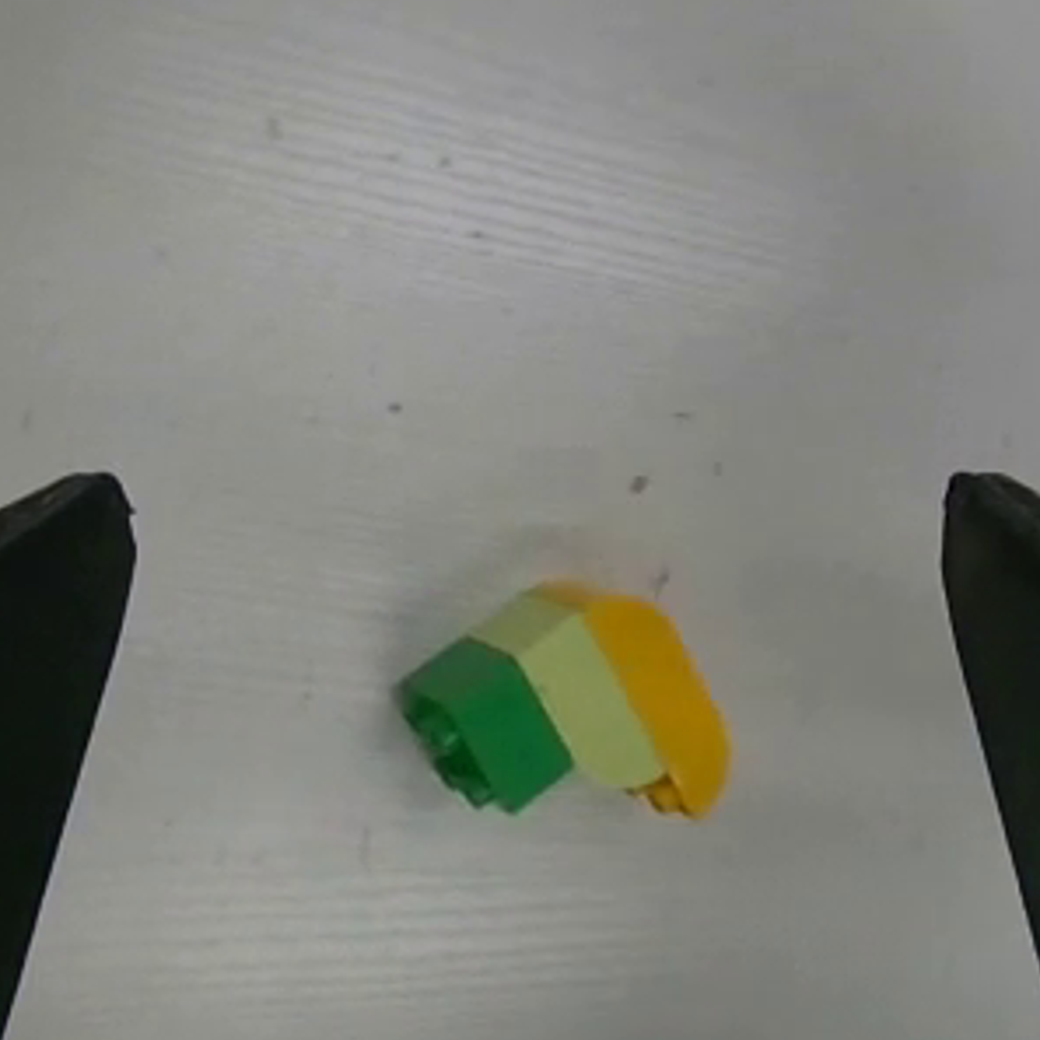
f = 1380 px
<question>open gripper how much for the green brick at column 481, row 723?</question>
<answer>2.8 centimeters.</answer>
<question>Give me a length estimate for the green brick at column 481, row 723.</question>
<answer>4.2 centimeters.</answer>
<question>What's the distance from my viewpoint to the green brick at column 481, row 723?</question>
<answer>31.2 centimeters.</answer>
